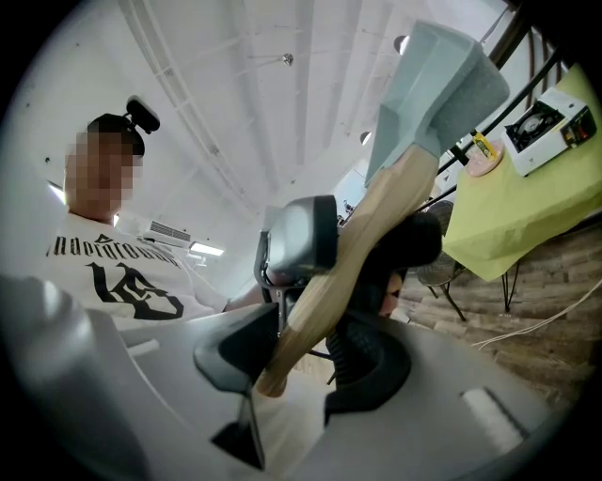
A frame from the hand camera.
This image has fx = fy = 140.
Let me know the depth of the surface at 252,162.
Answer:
The surface at 252,162 lies at roughly 3.18 meters from the camera.
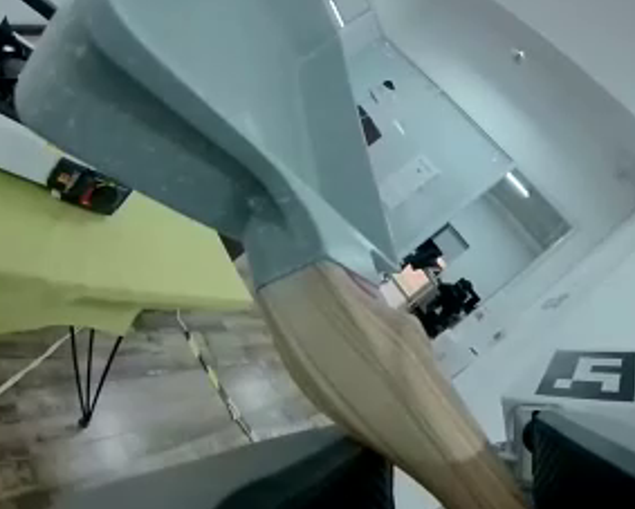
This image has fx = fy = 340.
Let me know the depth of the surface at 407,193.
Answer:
The surface at 407,193 lies at roughly 3.49 meters from the camera.
